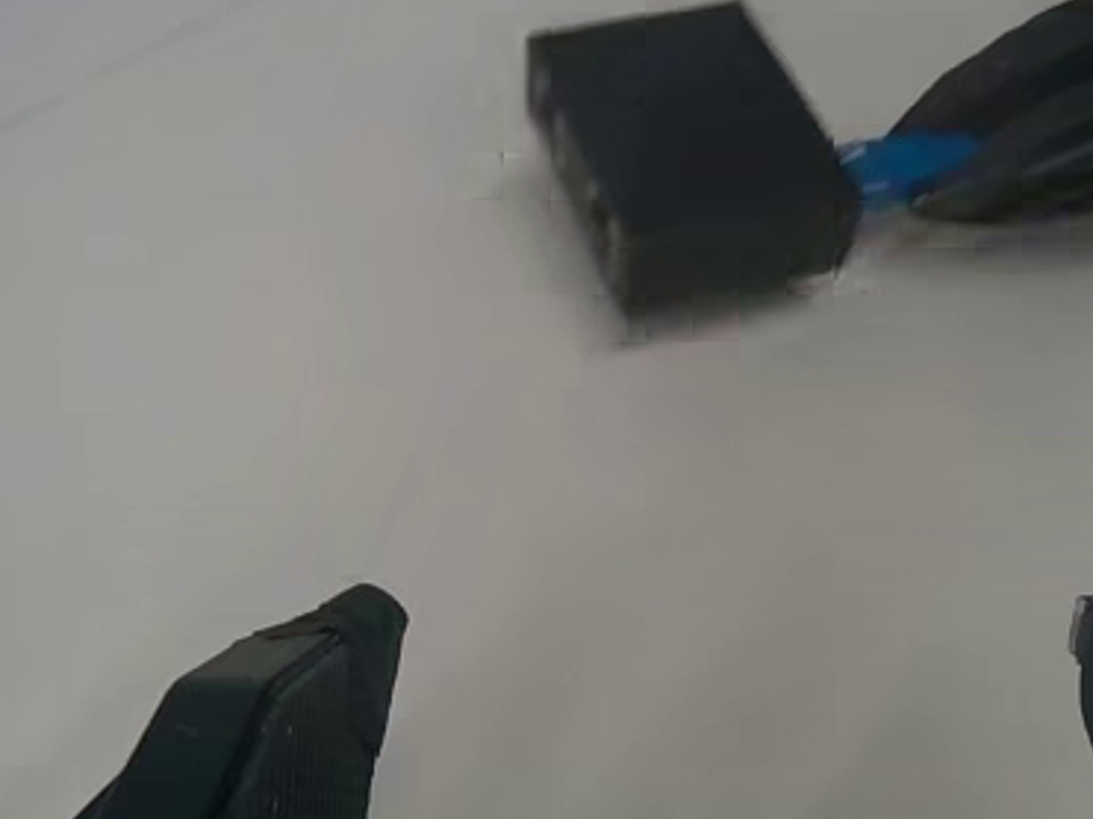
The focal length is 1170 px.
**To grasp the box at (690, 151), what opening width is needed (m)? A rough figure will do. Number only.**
0.05

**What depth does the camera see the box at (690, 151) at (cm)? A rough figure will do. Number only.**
20

